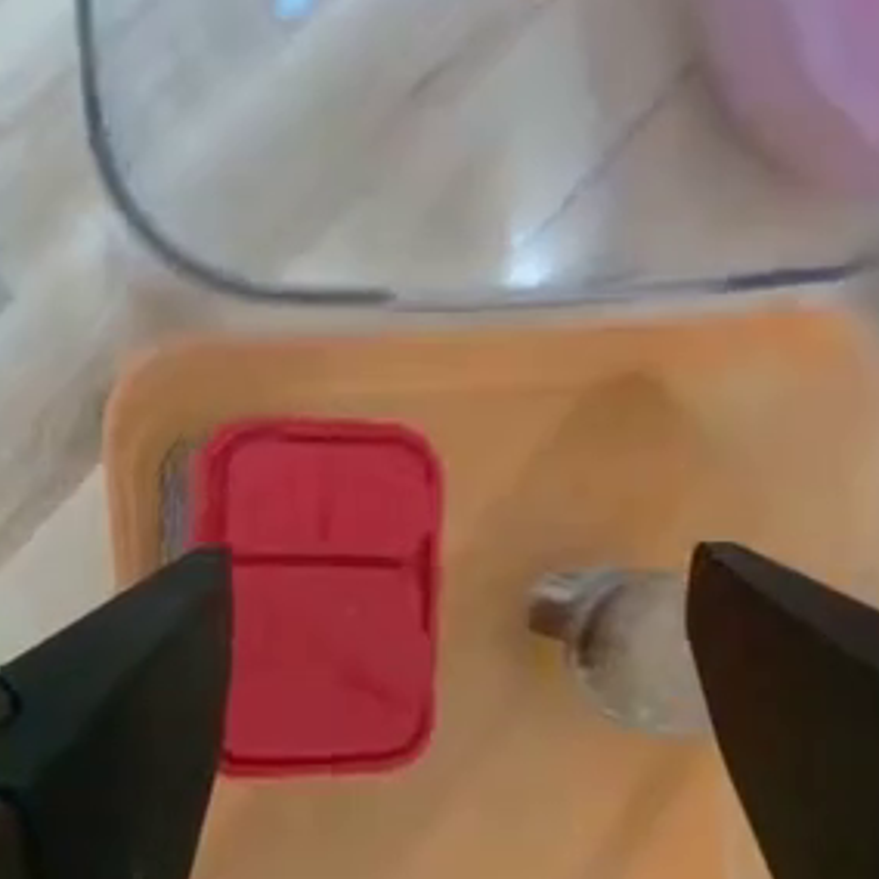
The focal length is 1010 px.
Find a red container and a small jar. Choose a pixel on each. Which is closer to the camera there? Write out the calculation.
Red container: at (314, 595), depth ≈ 18.4 cm
Small jar: at (611, 642), depth ≈ 24.5 cm
Depths: 18.4 < 24.5
Answer: red container
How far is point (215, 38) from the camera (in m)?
0.272
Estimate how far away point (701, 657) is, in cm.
10.5
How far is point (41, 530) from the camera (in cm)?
25.0
